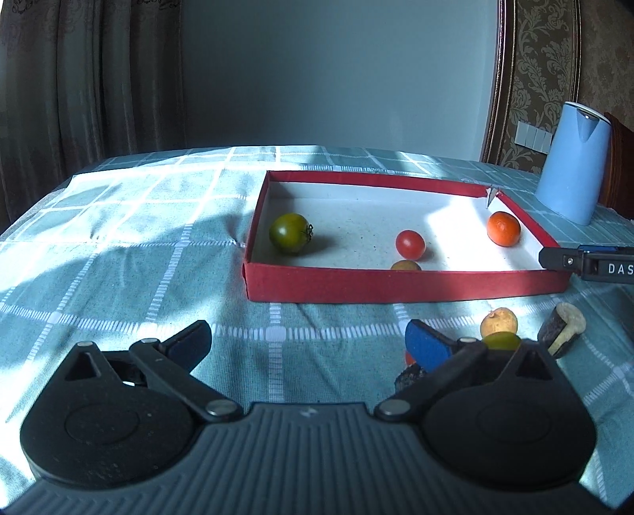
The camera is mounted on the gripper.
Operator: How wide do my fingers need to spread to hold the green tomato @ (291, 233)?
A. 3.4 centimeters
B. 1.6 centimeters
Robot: A.
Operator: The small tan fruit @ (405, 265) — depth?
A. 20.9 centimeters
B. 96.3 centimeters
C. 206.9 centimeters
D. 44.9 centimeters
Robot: A.
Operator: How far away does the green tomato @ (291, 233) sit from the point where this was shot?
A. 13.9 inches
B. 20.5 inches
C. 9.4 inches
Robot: C.
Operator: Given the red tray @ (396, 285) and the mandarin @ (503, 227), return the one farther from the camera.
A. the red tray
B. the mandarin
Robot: B.
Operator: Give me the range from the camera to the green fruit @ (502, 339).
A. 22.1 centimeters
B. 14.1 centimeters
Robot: B.
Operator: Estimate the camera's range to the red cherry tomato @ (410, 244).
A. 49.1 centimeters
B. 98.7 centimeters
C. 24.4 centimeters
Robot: C.
